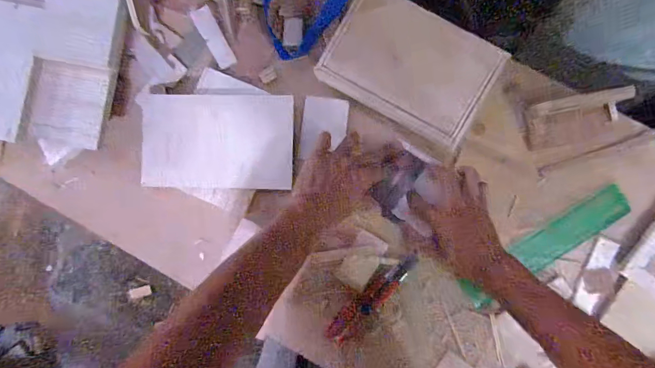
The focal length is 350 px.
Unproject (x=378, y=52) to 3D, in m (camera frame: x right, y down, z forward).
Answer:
(0.069, -0.177, 0.467)

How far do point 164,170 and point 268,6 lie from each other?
0.936 ft

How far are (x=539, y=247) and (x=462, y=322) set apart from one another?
5.97 inches

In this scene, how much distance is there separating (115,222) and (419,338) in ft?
1.61

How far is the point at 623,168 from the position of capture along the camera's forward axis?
0.49 meters

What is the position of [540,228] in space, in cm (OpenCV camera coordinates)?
(29.9, 6.1, 50.0)

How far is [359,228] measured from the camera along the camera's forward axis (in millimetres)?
516

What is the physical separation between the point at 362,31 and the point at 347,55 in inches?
1.43

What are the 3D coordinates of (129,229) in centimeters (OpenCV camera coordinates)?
(-30.8, 7.1, 53.6)

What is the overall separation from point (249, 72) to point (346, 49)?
15.1cm

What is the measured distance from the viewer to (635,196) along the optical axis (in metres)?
0.49

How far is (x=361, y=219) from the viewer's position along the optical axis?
0.52m

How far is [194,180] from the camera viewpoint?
19.84 inches

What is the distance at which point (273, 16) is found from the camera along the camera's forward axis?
506 millimetres

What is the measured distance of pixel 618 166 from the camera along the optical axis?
48.6 centimetres

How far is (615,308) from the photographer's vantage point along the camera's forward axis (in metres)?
0.49

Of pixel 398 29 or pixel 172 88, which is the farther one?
pixel 172 88

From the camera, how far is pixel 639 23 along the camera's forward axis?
543 mm

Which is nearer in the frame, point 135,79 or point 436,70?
point 436,70

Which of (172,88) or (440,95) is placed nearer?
(440,95)

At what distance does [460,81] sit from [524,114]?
0.376 ft
